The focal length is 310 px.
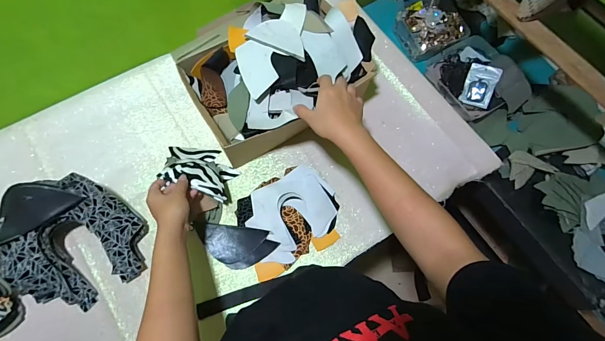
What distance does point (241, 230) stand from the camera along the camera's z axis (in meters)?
0.571

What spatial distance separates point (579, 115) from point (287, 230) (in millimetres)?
753

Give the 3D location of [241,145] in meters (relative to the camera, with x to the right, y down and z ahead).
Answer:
(-0.122, -0.049, 0.618)

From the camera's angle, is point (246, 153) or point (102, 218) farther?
point (246, 153)

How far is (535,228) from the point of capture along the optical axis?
2.323 feet

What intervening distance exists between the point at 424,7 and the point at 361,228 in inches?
25.86

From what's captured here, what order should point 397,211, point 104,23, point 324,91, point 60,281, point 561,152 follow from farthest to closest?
point 561,152 → point 104,23 → point 60,281 → point 324,91 → point 397,211

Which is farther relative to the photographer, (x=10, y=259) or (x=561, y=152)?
(x=561, y=152)

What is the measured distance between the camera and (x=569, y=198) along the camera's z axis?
0.719 m

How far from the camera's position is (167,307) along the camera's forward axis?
38.0 centimetres

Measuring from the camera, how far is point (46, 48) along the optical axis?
57.9 cm

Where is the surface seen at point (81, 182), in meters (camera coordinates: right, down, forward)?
(-0.367, 0.021, 0.510)

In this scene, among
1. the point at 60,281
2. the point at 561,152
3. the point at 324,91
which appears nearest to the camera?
the point at 324,91

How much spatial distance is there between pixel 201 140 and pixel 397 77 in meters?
0.449

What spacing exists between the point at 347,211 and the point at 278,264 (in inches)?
6.55

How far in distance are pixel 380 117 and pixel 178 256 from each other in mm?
480

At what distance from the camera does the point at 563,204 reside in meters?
0.716

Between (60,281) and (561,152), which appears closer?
(60,281)

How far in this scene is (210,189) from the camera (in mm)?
554

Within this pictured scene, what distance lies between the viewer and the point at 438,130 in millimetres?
653

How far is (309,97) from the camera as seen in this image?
53.8cm

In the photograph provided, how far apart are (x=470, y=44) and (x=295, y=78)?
57.5cm

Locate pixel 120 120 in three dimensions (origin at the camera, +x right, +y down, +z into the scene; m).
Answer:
(-0.384, -0.105, 0.648)
